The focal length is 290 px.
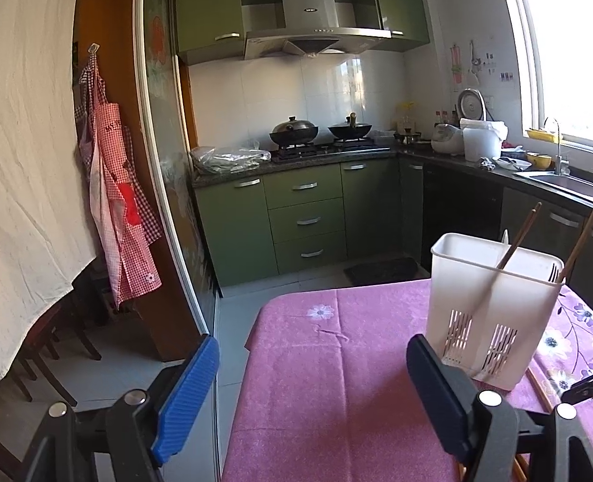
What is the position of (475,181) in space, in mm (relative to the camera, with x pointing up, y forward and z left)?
(284, 1126, -796)

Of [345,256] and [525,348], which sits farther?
[345,256]

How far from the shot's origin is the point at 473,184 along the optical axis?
45.11 inches

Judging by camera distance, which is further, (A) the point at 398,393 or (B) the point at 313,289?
(B) the point at 313,289

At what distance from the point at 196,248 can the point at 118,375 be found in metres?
0.859

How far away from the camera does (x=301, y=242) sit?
1.884 meters

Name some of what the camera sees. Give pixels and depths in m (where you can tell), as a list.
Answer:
- sink [568, 179]
- red apron [120, 199]: 0.951 m
- pink flowered tablecloth [339, 428]: 0.265 m
- white slotted utensil holder [492, 304]: 0.236 m

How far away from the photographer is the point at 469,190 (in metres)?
1.175

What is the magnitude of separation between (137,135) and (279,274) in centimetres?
126.7

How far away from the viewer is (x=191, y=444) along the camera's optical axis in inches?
35.69

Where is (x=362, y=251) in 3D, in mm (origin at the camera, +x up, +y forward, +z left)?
(-70, 1993, -457)

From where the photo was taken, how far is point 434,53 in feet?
5.510

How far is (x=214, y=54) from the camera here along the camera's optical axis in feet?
5.531

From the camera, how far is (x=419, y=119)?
2.098 m

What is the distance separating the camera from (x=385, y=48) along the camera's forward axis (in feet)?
6.360

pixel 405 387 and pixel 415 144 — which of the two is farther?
pixel 415 144

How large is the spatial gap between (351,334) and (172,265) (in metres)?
0.945

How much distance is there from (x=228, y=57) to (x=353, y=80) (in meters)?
0.985
